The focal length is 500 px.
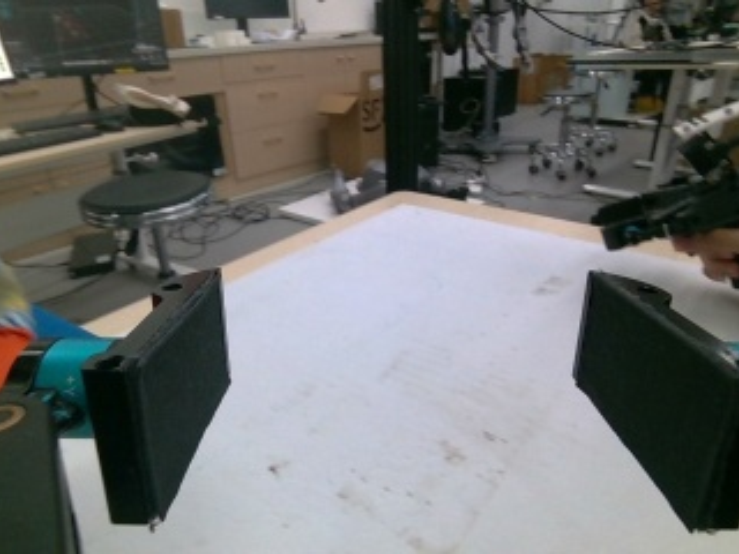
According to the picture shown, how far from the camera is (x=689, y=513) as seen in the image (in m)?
0.075

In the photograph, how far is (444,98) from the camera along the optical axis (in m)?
4.140

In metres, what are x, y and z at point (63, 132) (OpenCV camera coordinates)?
(-0.943, -0.445, 1.504)

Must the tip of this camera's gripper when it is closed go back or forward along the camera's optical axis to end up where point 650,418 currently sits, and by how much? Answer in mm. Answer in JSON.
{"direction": "back", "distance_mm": 29}

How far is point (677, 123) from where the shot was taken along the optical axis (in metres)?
2.298

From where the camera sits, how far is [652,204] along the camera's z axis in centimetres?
50.3

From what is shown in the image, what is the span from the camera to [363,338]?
45.6 cm

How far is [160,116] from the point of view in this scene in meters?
1.662

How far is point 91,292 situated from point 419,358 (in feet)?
6.456

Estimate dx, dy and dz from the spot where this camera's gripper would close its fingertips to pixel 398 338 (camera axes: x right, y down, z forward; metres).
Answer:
(0.020, 0.048, 0.340)

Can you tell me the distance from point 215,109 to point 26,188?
4.070 ft

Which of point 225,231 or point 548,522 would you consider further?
point 225,231

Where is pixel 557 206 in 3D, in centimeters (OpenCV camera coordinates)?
(101.9, -38.3, 274.9)

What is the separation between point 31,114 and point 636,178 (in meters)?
3.288

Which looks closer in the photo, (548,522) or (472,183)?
(548,522)

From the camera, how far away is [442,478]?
0.310 metres

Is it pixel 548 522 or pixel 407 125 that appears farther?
pixel 407 125

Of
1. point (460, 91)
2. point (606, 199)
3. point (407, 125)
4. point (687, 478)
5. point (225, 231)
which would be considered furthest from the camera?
point (460, 91)

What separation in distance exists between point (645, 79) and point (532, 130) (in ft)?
5.285

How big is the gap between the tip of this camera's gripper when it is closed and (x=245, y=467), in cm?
25.5

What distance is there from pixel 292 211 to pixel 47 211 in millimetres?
1216

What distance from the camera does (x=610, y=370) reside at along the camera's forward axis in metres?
0.096

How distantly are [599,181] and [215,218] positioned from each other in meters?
2.308

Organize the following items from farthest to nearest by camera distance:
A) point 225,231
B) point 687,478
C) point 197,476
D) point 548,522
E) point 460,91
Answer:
1. point 460,91
2. point 225,231
3. point 197,476
4. point 548,522
5. point 687,478

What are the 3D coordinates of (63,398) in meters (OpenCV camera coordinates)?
(-0.046, 0.018, 0.074)

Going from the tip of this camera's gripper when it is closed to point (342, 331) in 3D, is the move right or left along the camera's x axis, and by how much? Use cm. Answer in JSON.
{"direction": "left", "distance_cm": 3.1}

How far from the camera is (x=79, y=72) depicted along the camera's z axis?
169.7 centimetres
